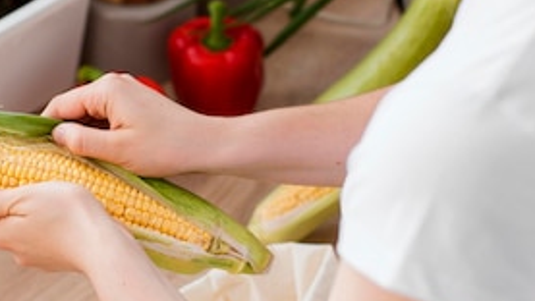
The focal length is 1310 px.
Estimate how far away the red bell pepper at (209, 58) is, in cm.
137.8
